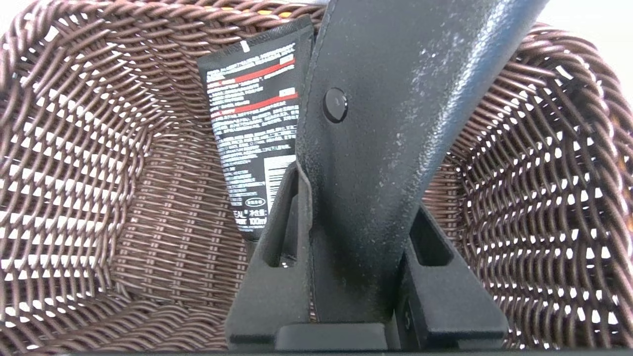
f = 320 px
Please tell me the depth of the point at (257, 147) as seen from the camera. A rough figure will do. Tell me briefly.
The point at (257, 147) is at a depth of 16 centimeters.
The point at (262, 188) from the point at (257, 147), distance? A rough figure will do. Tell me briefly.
The point at (257, 147) lies at a distance from the point at (262, 188) of about 2 centimeters.
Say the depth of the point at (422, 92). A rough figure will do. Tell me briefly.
The point at (422, 92) sits 6 centimeters from the camera.
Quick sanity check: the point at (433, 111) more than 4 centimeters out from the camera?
Yep
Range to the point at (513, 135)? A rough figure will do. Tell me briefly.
The estimated depth of the point at (513, 135) from the camera is 17 centimeters.
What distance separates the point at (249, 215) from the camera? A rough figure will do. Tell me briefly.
The point at (249, 215) sits 16 centimeters from the camera.
